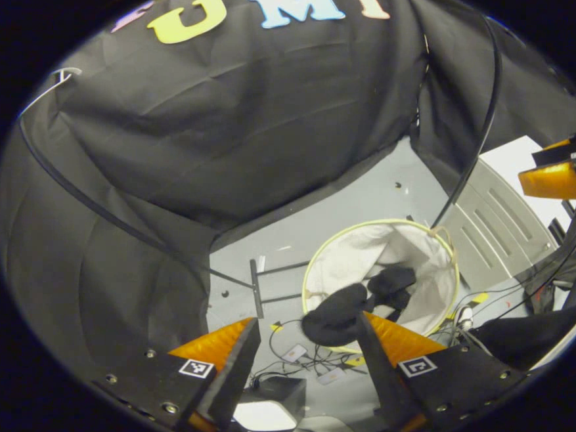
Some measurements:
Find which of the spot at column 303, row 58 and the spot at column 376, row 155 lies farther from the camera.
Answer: the spot at column 376, row 155
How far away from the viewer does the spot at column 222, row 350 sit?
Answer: about 9.8 cm
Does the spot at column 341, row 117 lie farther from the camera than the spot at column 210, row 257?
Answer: no
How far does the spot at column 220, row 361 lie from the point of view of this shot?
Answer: about 8.6 cm
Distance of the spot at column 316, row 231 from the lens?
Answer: about 89.1 cm
